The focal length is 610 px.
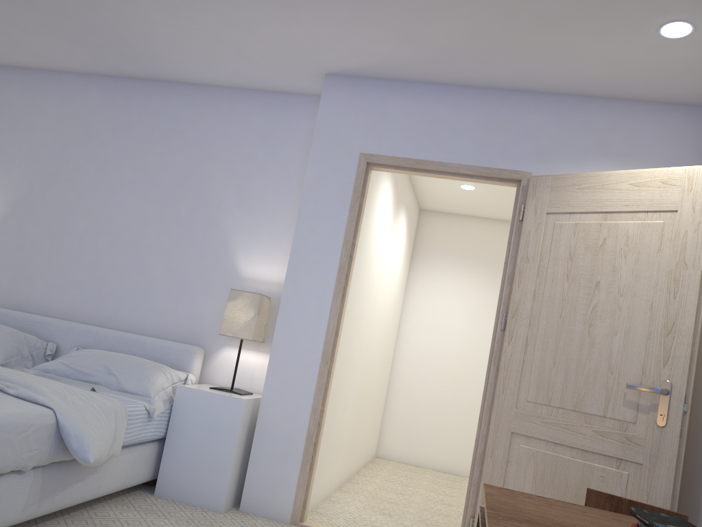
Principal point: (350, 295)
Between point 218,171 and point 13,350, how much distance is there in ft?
5.29

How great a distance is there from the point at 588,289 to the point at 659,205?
479 millimetres

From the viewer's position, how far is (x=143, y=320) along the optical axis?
3871 mm

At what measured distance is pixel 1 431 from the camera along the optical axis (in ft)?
6.97

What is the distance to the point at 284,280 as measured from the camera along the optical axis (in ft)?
12.2

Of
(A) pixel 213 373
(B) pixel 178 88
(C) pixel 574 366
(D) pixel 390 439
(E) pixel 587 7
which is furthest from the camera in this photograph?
(D) pixel 390 439

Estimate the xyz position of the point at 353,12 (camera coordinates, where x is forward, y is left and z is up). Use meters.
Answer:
(2.83, -0.01, 1.32)

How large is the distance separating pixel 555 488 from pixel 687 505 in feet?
1.83

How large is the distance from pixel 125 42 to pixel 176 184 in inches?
34.6

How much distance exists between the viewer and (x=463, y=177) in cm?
331

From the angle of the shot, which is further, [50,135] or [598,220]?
[50,135]

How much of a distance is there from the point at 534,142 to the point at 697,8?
3.26ft

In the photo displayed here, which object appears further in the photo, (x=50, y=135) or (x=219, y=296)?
(x=50, y=135)

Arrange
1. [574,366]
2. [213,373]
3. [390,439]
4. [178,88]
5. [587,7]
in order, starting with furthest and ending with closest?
[390,439]
[178,88]
[213,373]
[574,366]
[587,7]

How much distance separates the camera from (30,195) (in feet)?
13.6

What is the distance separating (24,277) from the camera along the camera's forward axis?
13.4ft

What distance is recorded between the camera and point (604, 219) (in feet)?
9.41

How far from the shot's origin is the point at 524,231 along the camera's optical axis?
312cm

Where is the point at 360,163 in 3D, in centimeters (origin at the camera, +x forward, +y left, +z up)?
(340, -6, 74)

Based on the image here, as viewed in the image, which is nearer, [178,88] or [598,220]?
[598,220]

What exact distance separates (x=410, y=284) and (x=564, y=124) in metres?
3.02

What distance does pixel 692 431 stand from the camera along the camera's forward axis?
276 centimetres

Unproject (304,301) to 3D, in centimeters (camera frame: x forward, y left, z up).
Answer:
(337, 26, -3)
